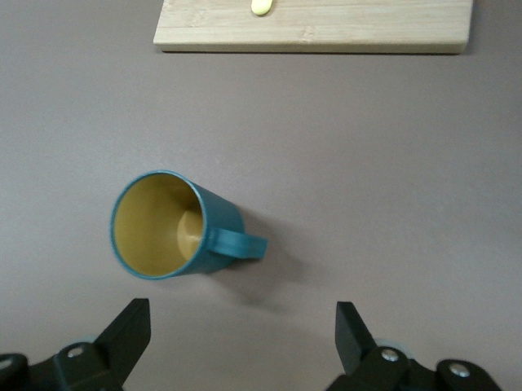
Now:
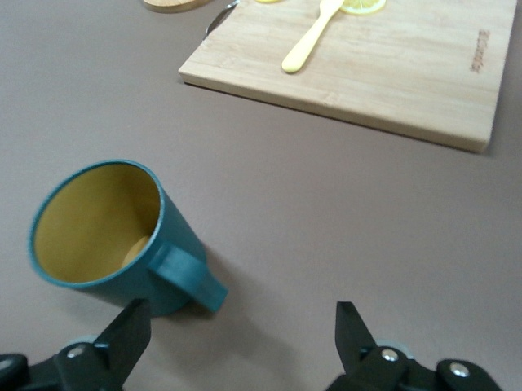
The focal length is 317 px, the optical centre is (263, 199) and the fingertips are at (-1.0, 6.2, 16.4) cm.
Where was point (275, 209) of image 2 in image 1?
[285, 158]
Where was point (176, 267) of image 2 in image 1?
[227, 244]
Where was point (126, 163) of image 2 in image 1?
[157, 173]
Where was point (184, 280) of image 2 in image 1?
[236, 251]
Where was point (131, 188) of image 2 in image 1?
[165, 184]
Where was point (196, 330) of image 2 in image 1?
[251, 272]
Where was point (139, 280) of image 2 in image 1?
[203, 258]
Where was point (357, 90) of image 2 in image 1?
[332, 17]
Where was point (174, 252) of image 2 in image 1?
[222, 233]
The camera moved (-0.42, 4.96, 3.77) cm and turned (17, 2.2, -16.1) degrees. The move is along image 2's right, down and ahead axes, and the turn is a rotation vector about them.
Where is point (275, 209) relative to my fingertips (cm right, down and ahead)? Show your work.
Match in image 1: (285, 158)
Lens distortion: small
With the camera's turn undone = (285, 158) rotated by (-17, -2.2, 16.1) degrees = (270, 258)
Parallax in y = 258 - 209 = 49 px
Pixels from centre = 258 - 199 = 59 px
Depth = (focal length × move down - pixels from centre × move ahead) / parallax = (317 × 4.96 - 59 × 3.77) / 49 = (1572.32 - 222.43) / 49 = 1349.89 / 49 = 27.5 cm
Right of the camera = (x - centre x) × depth / focal length = (275 - 263) × 27.5 / 317 = 1.0 cm
Down from the camera = (y - centre y) × depth / focal length = (209 - 199) × 27.5 / 317 = 0.9 cm
From the fingertips = (right, down, depth) - fingertips = (1.0, 0.9, 27.5) - (-1.0, 6.2, 16.4) = (2.0, -5.3, 11.1) cm
Between the fingers? no
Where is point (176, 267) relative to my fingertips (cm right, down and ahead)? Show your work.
Match in image 1: (227, 244)
Lens distortion: small
With the camera's turn undone = (227, 244) rotated by (-17, -2.2, 16.1) degrees = (185, 331)
Parallax in y = 331 - 267 = 64 px
Pixels from centre = 331 - 199 = 132 px
Depth = (focal length × move down - pixels from centre × move ahead) / parallax = (317 × 4.96 - 132 × 3.77) / 64 = (1572.32 - 497.64) / 64 = 1074.68 / 64 = 16.8 cm
Right of the camera = (x - centre x) × depth / focal length = (176 - 263) × 16.8 / 317 = -4.6 cm
Down from the camera = (y - centre y) × depth / focal length = (267 - 199) × 16.8 / 317 = 3.6 cm
From the fingertips = (right, down, depth) - fingertips = (-4.6, 3.6, 16.8) - (-1.0, 6.2, 16.4) = (-3.6, -2.6, 0.4) cm
Between the fingers? no
